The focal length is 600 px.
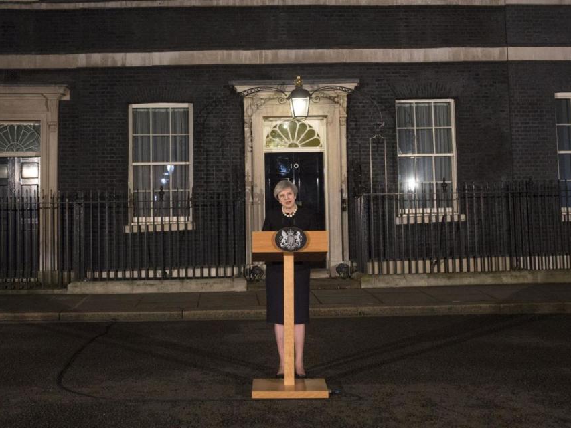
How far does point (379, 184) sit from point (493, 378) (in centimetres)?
679

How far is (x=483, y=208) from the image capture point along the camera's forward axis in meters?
11.3

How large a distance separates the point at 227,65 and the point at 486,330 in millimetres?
7079

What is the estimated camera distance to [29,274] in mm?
10583

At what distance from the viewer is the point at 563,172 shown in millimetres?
11961

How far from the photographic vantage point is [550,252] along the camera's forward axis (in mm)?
11400

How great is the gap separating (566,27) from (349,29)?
4346 mm

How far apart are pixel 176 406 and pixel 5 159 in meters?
8.97

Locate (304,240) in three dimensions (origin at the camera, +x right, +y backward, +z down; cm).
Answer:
(14, -448, 20)

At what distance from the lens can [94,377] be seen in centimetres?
497

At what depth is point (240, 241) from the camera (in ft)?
36.9

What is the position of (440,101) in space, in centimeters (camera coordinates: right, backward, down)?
(305, -1185, -223)

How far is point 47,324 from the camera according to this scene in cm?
787

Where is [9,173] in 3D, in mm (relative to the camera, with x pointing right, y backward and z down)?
(-5244, -11429, -770)

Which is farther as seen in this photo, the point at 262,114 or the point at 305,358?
the point at 262,114

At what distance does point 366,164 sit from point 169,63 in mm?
4241

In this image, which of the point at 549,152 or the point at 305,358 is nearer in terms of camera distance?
the point at 305,358

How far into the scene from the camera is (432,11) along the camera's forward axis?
1179 cm

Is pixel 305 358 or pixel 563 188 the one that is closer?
pixel 305 358

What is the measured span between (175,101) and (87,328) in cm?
546

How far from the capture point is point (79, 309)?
8430 mm
